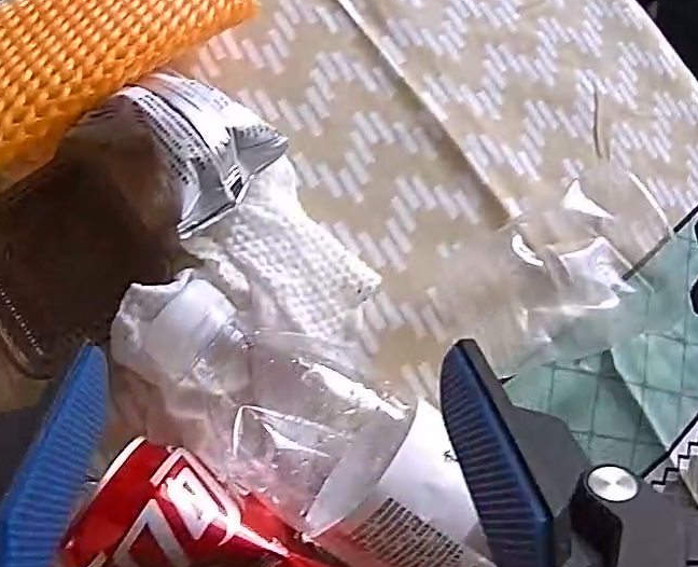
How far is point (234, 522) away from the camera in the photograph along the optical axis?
191mm

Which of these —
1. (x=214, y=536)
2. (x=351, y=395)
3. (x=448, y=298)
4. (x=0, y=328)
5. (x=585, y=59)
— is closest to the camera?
(x=214, y=536)

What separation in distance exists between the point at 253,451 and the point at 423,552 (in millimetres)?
71

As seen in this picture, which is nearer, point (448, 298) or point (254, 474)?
point (254, 474)

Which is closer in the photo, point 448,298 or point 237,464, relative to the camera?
point 237,464

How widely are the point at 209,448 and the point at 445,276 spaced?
0.399 feet

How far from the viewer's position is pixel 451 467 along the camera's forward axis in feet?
0.686

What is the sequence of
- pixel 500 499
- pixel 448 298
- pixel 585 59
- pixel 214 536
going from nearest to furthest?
pixel 500 499 → pixel 214 536 → pixel 448 298 → pixel 585 59

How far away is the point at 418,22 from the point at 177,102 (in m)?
0.141

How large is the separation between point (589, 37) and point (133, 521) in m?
0.319

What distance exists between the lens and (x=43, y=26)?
0.712 feet

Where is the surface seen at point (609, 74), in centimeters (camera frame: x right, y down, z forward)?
(14.3, -10.7, 32.7)

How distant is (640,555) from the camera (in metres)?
0.072

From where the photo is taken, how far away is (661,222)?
0.314 metres

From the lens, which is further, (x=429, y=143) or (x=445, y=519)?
(x=429, y=143)

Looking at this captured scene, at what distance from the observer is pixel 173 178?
21.8 cm

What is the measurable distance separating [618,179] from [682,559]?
27.3 cm

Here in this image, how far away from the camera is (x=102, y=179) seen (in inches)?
9.04

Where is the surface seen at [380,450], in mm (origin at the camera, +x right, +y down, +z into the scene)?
(11, 55, 213)

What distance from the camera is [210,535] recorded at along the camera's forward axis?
18.5 centimetres

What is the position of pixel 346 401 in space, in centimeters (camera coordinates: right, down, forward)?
(-0.1, 4.5, 25.0)

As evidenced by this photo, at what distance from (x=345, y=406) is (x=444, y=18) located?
0.636 feet

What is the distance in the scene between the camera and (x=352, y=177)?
0.927 feet
